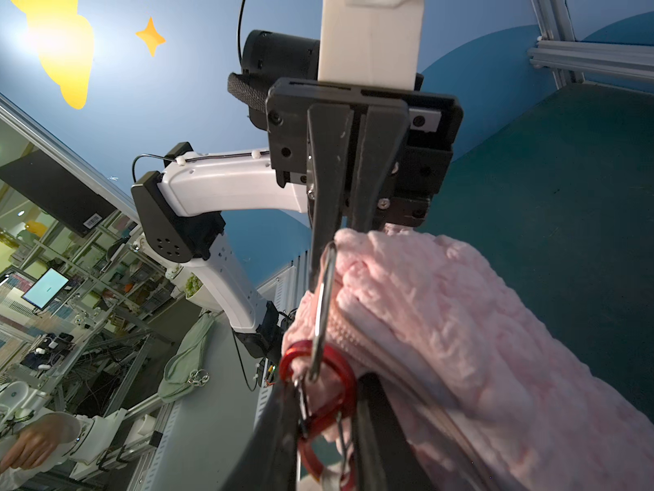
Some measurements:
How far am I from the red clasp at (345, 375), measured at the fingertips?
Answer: 0.9 in
